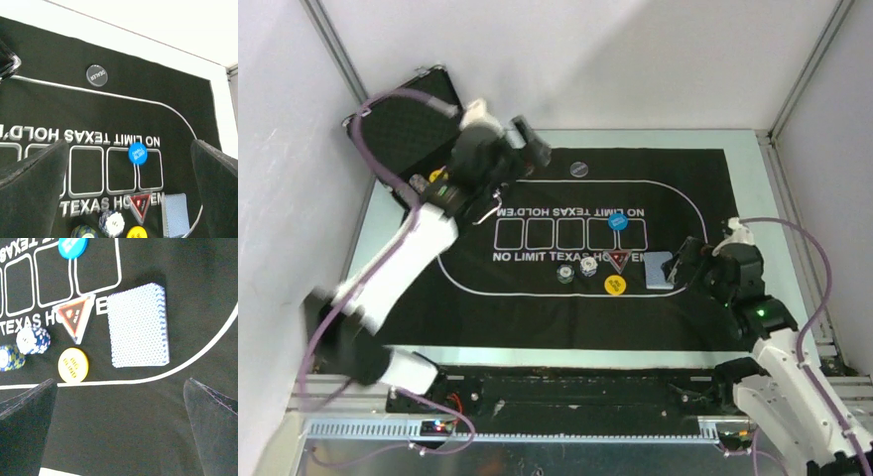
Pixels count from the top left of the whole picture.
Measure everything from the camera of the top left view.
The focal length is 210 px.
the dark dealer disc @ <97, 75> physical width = 51 millimeters
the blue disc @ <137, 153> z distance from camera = 494 millimeters
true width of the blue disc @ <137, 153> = 54 millimeters
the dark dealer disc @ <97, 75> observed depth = 493 millimeters
